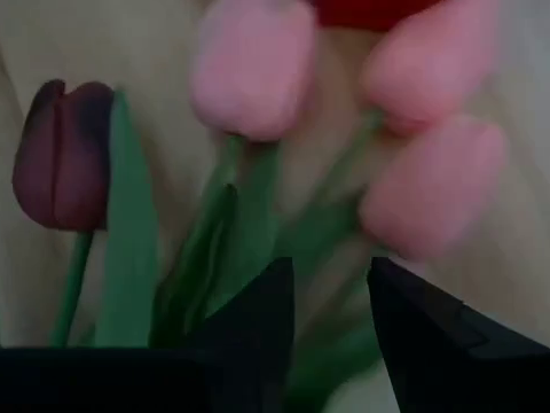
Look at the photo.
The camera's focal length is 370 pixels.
(1) Aligning with the green stems at (320,234). Lateral correction? Vertical correction? Answer in a sentence.
Solution: The planar move that aligns the end effector with the green stems at (320,234) is 0.4 centimeters to the left and 0.3 centimeters up.
(2) How far does the TCP still need to travel forward to reach the level of the green stems at (320,234)? Answer in a sentence.
Solution: For the fingertips to be even with the green stems at (320,234), the arm must advance 1.9 centimeters.
